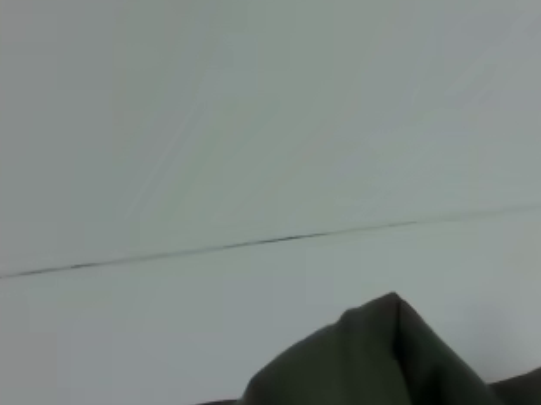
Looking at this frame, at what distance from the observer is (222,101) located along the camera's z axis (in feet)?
1.833

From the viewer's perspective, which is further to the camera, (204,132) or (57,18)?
(57,18)

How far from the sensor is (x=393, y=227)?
427 mm

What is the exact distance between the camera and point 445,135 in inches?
18.01

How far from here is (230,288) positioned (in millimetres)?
439

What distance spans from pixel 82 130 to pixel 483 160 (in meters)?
0.257

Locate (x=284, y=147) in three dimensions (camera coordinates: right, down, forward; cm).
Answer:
(0.7, -2.6, 50.1)

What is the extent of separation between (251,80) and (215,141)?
50mm

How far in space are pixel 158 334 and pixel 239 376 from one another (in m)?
0.054

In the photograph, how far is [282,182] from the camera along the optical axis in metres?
0.480

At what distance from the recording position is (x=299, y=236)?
0.448 meters

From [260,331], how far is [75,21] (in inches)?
15.01

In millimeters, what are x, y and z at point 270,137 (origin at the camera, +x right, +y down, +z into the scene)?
(0, -32, 513)

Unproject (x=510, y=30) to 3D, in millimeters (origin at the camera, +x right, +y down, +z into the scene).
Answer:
(112, -81, 496)

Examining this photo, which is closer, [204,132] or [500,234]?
[500,234]

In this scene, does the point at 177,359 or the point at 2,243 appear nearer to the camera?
the point at 177,359

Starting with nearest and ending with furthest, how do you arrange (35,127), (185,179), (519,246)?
(519,246), (185,179), (35,127)

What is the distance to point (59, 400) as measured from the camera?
431 mm

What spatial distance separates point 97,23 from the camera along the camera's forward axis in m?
0.705

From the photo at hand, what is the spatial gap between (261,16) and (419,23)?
0.114 meters

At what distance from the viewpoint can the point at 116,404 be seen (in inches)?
16.36

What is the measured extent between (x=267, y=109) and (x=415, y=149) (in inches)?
4.01

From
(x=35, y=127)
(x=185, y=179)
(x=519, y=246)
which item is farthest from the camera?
(x=35, y=127)
